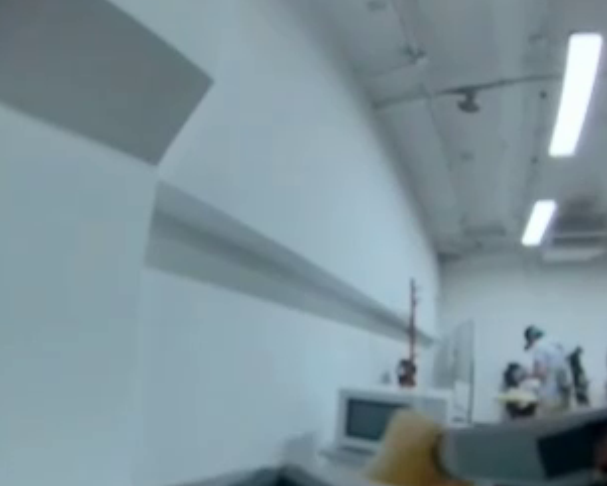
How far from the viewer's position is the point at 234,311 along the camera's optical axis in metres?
0.939

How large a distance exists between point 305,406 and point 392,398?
1.390 ft

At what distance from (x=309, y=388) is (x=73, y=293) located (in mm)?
1131

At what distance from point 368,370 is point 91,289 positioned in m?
1.904

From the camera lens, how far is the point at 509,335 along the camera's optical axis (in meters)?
4.255

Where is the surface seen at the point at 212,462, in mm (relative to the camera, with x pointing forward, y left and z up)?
(723, 267, -649)

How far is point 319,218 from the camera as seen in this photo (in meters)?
1.233

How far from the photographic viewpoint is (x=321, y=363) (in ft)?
4.564

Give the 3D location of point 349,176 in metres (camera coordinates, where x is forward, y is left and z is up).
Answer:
(1.635, -0.243, 0.353)

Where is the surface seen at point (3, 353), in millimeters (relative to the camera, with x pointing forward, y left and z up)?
(275, 402, -125)

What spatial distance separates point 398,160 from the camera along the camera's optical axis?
2913 mm

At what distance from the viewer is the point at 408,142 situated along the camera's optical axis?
278.8 centimetres

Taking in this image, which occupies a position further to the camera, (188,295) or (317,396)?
(317,396)

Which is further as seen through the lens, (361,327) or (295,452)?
(361,327)

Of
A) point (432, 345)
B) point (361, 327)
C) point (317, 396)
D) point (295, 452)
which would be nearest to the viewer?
point (295, 452)

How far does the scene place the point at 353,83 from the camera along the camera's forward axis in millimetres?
2062

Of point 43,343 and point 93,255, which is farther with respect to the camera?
point 93,255

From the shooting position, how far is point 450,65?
212.3cm

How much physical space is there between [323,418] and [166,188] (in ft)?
4.222

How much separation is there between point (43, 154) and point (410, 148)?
9.644ft

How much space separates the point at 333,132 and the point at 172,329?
1.227m

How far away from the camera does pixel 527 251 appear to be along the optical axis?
465.6 cm

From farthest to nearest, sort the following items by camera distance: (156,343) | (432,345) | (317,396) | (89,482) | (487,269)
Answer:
(487,269) > (432,345) > (317,396) > (156,343) > (89,482)
